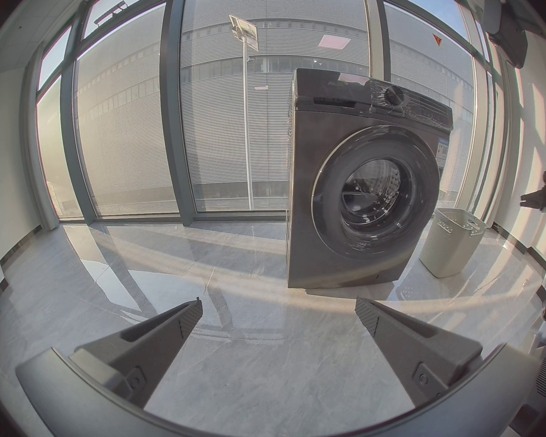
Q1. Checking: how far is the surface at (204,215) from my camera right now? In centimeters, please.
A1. 134.2 cm

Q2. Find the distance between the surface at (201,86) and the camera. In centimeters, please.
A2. 90.2 cm

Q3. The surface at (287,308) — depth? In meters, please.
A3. 0.640 m

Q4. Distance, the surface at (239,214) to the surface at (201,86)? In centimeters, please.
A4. 101.8 cm

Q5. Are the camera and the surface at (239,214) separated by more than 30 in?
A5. yes

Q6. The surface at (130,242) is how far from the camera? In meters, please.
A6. 1.056 m

